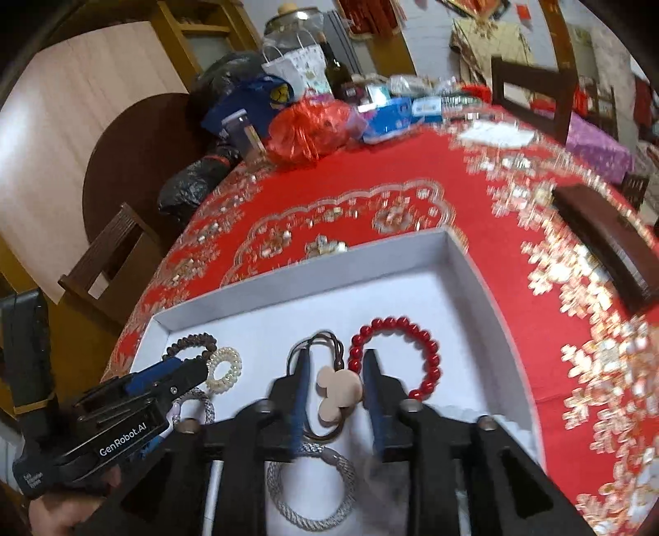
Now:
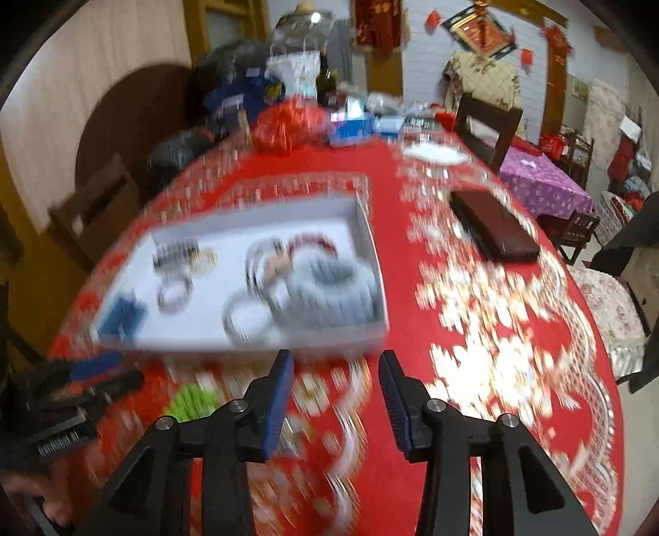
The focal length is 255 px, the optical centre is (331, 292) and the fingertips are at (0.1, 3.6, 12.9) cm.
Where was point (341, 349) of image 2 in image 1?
out of view
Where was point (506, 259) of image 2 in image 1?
[650, 304]
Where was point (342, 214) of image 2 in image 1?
[426, 261]
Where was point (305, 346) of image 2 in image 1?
out of view
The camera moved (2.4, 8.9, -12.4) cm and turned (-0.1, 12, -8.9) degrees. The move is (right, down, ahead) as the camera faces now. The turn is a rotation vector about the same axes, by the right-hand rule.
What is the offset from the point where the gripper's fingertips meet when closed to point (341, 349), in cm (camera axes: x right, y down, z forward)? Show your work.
Match in image 1: out of view, so can't triangulate
Depth ≈ 20.0 cm
Right of the camera = (x - centre x) · depth / focal length = (341 - 331) · 20.0 / 255 = 0.8 cm
Down from the camera = (y - centre y) · depth / focal length = (349 - 292) · 20.0 / 255 = 4.5 cm
From the fingertips = (right, down, depth) - fingertips = (0.8, 4.5, 20.0) - (0.1, 3.6, 12.9) = (0.7, 0.9, 7.1) cm
Between the fingers? no
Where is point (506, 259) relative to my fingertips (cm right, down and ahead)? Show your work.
Match in image 1: (650, 304)
Lens distortion: too large to triangulate
Depth ≈ 25.6 cm
Right of the camera ≈ 21.4 cm
Down from the camera ≈ -4.0 cm
From the fingertips = (right, down, depth) - fingertips = (21.4, -4.0, 25.6) - (0.1, 3.6, 12.9) = (21.3, -7.6, 12.7) cm
Between the fingers? no
